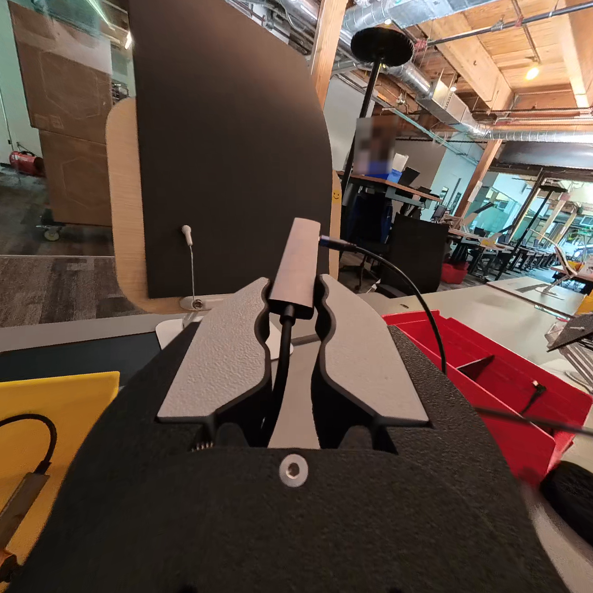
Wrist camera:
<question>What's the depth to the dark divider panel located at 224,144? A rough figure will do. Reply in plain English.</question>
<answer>32 centimeters from the camera.</answer>
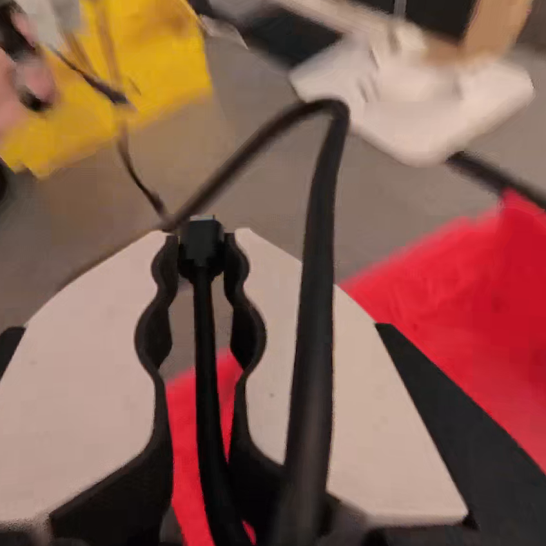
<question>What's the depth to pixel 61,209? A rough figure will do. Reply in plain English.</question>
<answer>60 centimeters from the camera.</answer>
